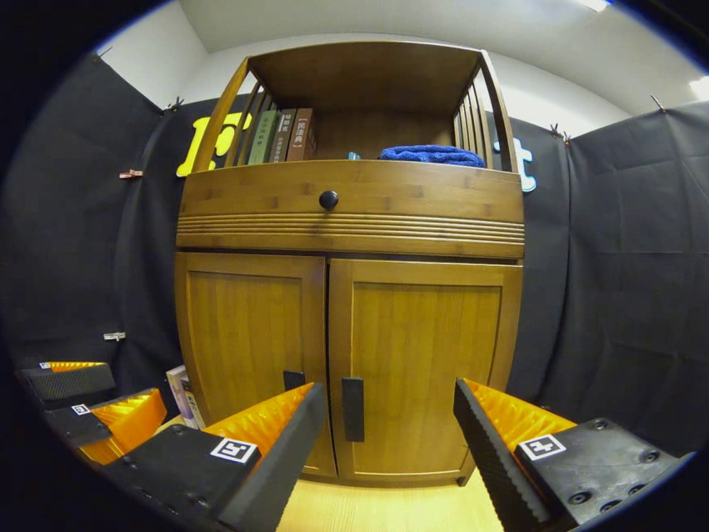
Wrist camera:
**Question:** The top shelf seen at (367, 75) is further than the cabinet seen at (352, 225) by how much? Give it in centimeters.
**Answer:** approximately 18.1 centimetres

**Question:** The spot at (319, 83) is further than the spot at (342, 213) by how much? Give it in centimeters.
**Answer:** approximately 21.6 centimetres

**Question:** The spot at (262, 140) is further than the spot at (410, 308) by how much? Give it in centimeters.
**Answer:** approximately 23.2 centimetres

**Question:** The spot at (181, 162) is further than the spot at (246, 316) by how much? Give it in centimeters.
**Answer:** approximately 39.9 centimetres

